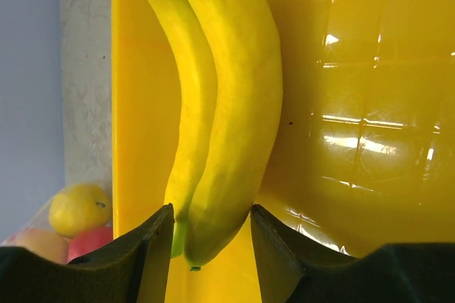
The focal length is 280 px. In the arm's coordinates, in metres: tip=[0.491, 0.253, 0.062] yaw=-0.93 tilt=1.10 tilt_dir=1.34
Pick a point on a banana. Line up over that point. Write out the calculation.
Banana: pixel (174, 12)
Spot straight below the gripper: (212, 204)
Offset right in the picture ≈ -0.004 m
Offset up in the picture ≈ 0.097 m
Picture right, in the arm's axes = (cos(yaw), sin(yaw)) = (cos(-0.93), sin(-0.93)) = (0.598, -0.802)
Picture up, in the arm's axes = (-sin(yaw), cos(yaw)) = (0.802, 0.598)
Move = offset right × picture right + offset up × picture up = -0.004 × (0.598, -0.802) + 0.097 × (0.802, 0.598) = (0.075, 0.061) m
New position = tip + move = (0.491, 0.253) + (0.075, 0.061) = (0.566, 0.314) m
Length of the move = √(0.075² + 0.061²) = 0.097 m
Lined up already (within 0.02 m)? 0.097 ≥ 0.02, so no
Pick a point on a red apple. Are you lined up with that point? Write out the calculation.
Red apple: pixel (95, 237)
Spot straight below the gripper: (212, 204)
Offset right in the picture ≈ -0.238 m
Offset up in the picture ≈ -0.087 m
Picture right, in the arm's axes = (cos(yaw), sin(yaw)) = (cos(-0.93), sin(-0.93)) = (0.598, -0.802)
Picture up, in the arm's axes = (-sin(yaw), cos(yaw)) = (0.802, 0.598)
Move = offset right × picture right + offset up × picture up = -0.238 × (0.598, -0.802) + (-0.087) × (0.802, 0.598) = (-0.212, 0.139) m
New position = tip + move = (0.491, 0.253) + (-0.212, 0.139) = (0.279, 0.392) m
Length of the move = √((-0.212)² + 0.139²) = 0.254 m
Lined up (within 0.02 m)? 0.254 ≥ 0.02, so no
